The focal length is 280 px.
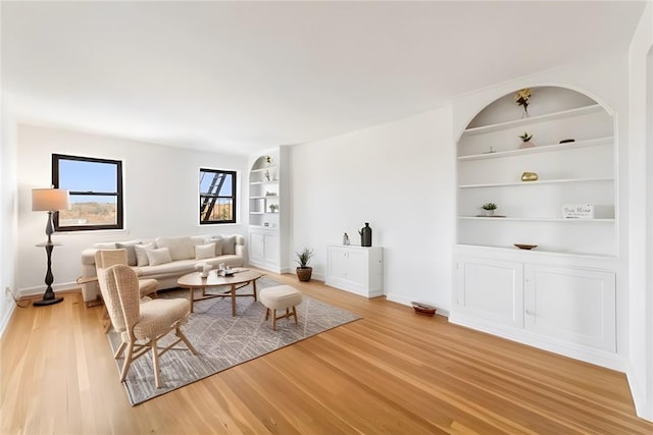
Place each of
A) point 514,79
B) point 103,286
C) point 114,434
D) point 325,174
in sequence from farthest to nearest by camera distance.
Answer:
point 325,174
point 514,79
point 103,286
point 114,434

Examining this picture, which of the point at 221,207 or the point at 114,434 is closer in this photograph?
the point at 114,434

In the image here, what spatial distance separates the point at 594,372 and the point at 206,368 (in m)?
3.30

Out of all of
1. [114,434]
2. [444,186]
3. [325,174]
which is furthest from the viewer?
[325,174]

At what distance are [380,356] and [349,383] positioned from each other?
21.0 inches

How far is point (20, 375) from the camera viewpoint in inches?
91.4

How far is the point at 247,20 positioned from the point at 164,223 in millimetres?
5014

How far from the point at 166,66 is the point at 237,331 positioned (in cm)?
278

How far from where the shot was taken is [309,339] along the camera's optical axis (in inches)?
119

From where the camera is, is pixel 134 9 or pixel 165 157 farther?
pixel 165 157

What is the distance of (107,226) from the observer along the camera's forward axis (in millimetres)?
5254

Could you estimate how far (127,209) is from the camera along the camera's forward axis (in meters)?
5.39

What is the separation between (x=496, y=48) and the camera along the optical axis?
7.72 feet

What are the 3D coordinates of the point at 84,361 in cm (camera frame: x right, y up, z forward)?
(-219, -130, 257)

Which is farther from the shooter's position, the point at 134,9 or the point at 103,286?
the point at 103,286

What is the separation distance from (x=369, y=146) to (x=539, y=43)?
8.66ft

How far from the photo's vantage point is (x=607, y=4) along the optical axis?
1.85 metres

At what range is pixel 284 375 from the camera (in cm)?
238

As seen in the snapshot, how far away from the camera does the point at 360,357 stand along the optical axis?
2674mm

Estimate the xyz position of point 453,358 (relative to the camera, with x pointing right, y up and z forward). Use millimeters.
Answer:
(1179, -1307, 2641)

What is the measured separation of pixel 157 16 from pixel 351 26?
4.38 feet

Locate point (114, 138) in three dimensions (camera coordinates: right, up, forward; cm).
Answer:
(-387, 145, 520)

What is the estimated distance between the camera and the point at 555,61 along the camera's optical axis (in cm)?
258
